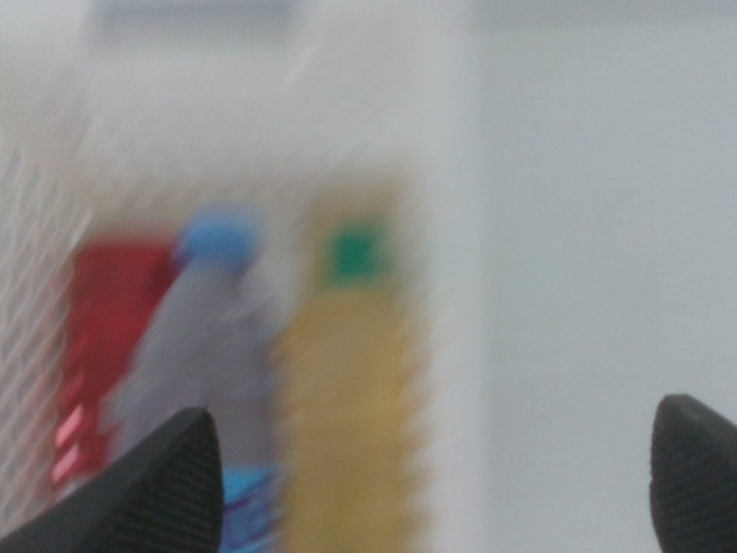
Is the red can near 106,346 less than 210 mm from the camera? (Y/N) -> N
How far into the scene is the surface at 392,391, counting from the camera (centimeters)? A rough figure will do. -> Somewhere near 33 cm.
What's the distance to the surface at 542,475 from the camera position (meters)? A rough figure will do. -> It's about 0.36 m away.
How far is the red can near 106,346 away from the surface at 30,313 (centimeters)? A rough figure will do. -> Looks like 4 cm.
